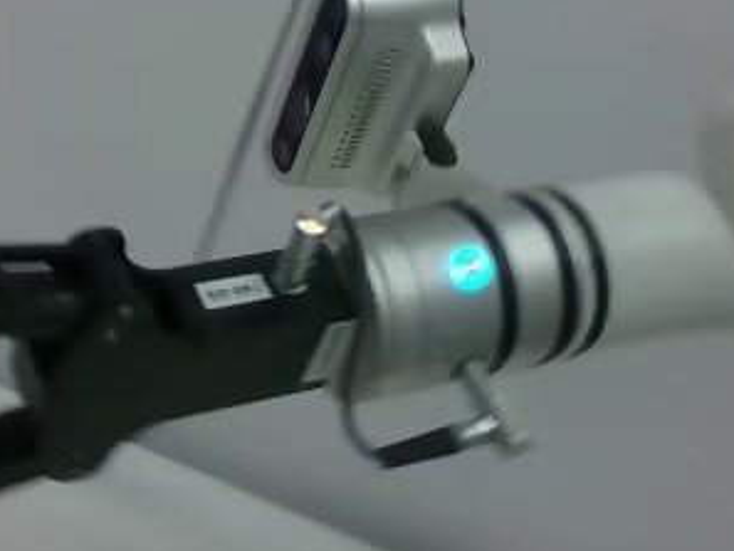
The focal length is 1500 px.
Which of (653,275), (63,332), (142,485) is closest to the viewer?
(63,332)

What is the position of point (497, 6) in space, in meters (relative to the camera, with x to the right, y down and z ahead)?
(0.063, -0.132, 0.755)

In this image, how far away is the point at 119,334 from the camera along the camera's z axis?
431 mm

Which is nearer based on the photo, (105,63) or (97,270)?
(97,270)

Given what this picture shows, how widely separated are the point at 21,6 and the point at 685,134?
1.110 feet

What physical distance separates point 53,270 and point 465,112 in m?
0.37

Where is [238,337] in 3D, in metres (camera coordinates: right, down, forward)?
(-0.038, 0.019, 0.451)

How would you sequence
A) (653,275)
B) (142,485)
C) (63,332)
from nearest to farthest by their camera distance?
(63,332) < (653,275) < (142,485)

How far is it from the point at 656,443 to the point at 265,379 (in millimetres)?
368

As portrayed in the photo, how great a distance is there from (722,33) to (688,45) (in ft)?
0.05

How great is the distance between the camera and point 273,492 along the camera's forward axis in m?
0.79

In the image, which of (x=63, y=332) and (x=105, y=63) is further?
(x=105, y=63)

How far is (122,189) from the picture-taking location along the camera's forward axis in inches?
30.61

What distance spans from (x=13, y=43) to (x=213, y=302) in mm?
368

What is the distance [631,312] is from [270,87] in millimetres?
311

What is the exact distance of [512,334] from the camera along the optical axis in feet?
1.61

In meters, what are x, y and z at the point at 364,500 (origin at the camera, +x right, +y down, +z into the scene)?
(-0.001, 0.119, 0.796)

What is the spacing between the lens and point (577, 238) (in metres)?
0.50

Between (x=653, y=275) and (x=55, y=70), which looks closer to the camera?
(x=653, y=275)

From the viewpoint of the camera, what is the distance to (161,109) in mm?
770

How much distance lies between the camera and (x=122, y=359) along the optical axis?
43.7 centimetres

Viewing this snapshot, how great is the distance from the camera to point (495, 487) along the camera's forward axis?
2.603 feet

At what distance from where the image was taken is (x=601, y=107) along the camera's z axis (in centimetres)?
76.0
